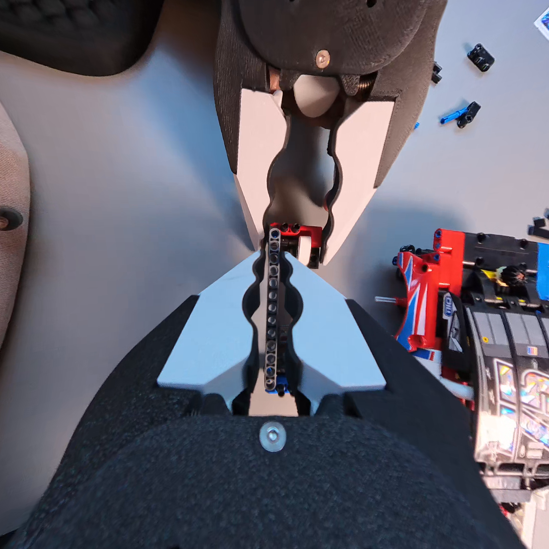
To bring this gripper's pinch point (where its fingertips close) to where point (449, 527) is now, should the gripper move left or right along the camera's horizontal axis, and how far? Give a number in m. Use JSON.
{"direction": "right", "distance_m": 0.029}

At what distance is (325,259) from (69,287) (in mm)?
190

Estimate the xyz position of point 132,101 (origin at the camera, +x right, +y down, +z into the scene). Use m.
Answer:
(-0.112, -0.135, 0.181)

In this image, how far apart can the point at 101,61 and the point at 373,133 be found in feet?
0.674

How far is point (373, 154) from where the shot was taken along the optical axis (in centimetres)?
12.1

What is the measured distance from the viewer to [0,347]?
15.9 cm

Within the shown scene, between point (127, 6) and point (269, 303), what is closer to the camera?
point (269, 303)

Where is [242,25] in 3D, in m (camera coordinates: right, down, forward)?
(-0.014, -0.106, 0.098)

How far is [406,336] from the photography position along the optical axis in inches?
6.09

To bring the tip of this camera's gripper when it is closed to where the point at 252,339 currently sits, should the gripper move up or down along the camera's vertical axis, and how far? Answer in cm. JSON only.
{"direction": "down", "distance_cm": 3.6}

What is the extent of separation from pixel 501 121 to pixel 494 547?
1.018ft

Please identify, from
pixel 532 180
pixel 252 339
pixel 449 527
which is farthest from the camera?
pixel 532 180

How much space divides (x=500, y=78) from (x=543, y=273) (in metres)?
0.193

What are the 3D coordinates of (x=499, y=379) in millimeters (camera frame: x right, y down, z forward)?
(124, 58, 127)

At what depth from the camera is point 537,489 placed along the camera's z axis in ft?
0.484

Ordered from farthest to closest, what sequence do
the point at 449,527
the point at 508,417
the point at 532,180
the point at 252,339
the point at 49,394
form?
the point at 532,180
the point at 49,394
the point at 508,417
the point at 252,339
the point at 449,527

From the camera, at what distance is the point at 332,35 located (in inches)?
3.70

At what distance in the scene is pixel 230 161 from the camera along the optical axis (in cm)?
13.1

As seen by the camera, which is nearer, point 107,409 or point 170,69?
point 107,409

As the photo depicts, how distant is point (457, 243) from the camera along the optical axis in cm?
15.2

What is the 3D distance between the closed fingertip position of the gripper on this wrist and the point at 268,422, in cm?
11.1

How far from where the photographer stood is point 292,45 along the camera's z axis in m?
0.097

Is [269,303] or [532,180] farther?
[532,180]

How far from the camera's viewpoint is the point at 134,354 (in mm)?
71

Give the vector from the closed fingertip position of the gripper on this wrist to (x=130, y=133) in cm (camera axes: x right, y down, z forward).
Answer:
(-11.2, -9.6, 2.7)

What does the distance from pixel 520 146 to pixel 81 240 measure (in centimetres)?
38.7

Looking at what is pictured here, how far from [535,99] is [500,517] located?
343mm
